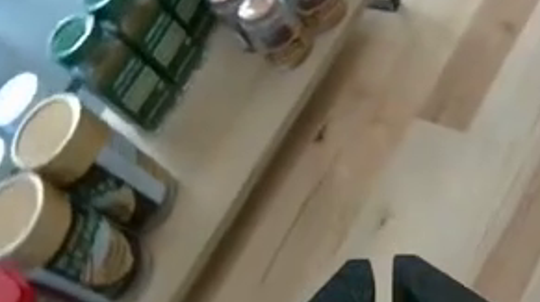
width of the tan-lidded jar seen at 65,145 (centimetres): 5.6
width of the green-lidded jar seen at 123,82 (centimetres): 4.2
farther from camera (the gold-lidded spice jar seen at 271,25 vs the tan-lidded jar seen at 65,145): gold-lidded spice jar
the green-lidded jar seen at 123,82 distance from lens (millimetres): 476
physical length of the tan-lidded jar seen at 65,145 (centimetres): 11.9
